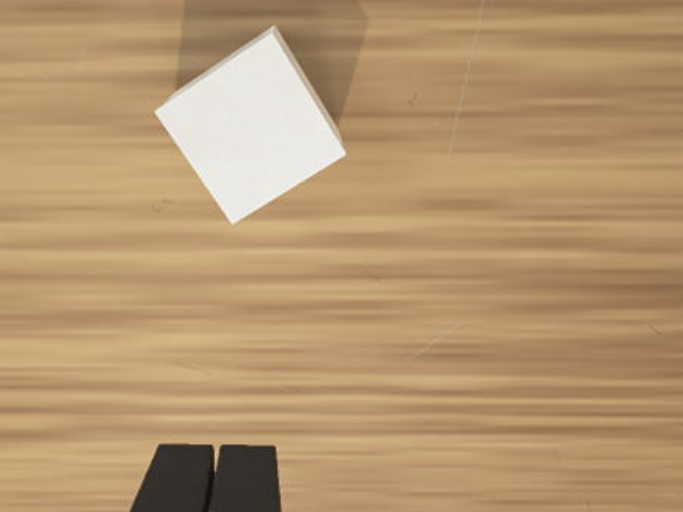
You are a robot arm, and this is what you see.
Query: Quick check: how far is the cube near (252, 126) from the spot at pixel (257, 295)? Reply in plain English.
Result: My estimate is 6.8 cm.
Query: Let me know whether the cube near (252, 126) is farther from the camera than 30 cm. Return a boolean.
Result: false
Query: How far does the spot at pixel (257, 295) lie from the point of view of this shot? Reply in plain English.
Result: That's 22.8 cm.
Query: Along the viewing direction, how far away is the spot at pixel (249, 185)? Reply in plain English.
Result: 18.1 cm from the camera.
Query: Estimate, in the real 3D scene, the distance from the spot at pixel (33, 295) to the spot at pixel (164, 316). Reply in plain English.
Result: roughly 4.2 cm
Query: what is distance of the spot at pixel (164, 316) to the camera
Reply in plain English.
Result: The camera is 22.8 cm from the spot at pixel (164, 316).
Query: Report the point-to-point distance between the spot at pixel (300, 194) and the spot at pixel (400, 230). Reply in plain English.
Result: Roughly 3.2 cm in a straight line.
